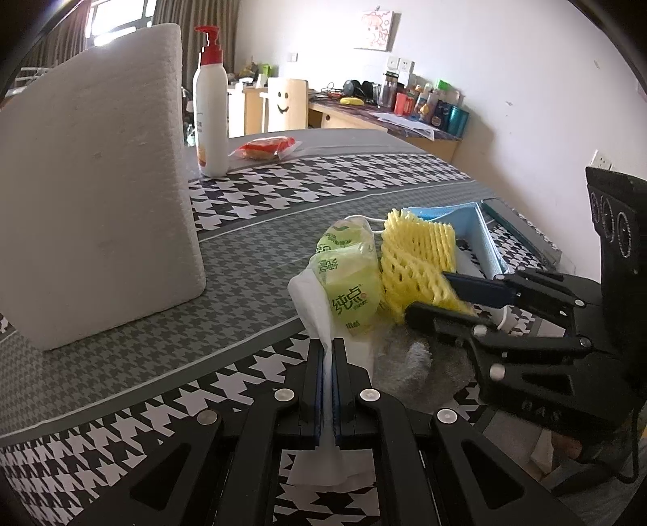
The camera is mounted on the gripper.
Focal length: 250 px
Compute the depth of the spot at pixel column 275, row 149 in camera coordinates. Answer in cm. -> 30 cm
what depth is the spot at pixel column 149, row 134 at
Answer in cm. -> 7 cm
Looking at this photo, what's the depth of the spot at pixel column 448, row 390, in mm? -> 123 mm
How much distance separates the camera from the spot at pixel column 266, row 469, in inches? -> 2 in
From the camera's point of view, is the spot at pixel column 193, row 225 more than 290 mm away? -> No
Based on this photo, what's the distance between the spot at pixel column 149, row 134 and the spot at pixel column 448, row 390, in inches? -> 8 in
